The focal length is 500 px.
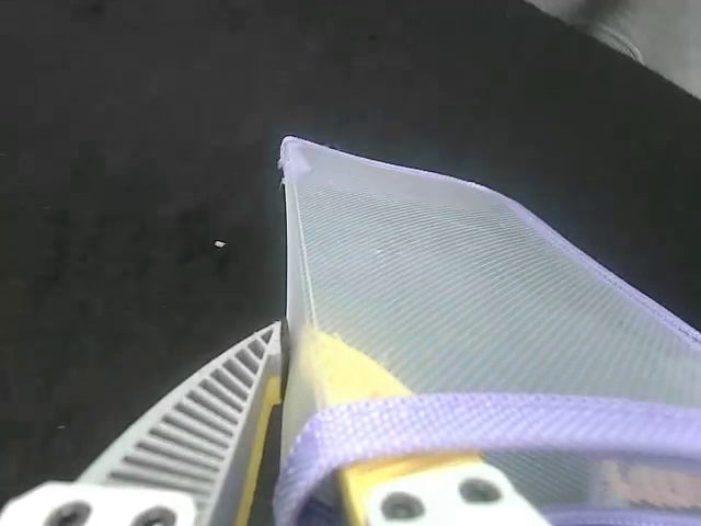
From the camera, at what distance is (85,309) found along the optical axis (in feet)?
0.788

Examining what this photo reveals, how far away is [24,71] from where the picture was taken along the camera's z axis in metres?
0.273

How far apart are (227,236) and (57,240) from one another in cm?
8.3

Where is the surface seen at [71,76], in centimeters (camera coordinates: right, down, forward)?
(-14.6, -9.8, 27.3)

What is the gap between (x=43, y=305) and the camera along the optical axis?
24.0 cm

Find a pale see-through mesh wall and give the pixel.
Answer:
[460,297]

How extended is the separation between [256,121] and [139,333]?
0.128m

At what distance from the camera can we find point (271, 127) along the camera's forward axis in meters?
0.277

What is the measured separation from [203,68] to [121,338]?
0.154 meters

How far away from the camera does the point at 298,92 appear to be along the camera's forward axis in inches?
11.24

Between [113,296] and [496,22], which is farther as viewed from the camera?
[496,22]

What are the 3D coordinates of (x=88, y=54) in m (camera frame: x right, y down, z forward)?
(-0.139, -0.112, 0.278)

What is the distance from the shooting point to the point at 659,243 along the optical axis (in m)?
0.287

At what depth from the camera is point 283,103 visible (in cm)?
28.2

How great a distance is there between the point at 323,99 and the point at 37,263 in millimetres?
173

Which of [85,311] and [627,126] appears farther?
[627,126]

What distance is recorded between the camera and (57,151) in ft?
0.857
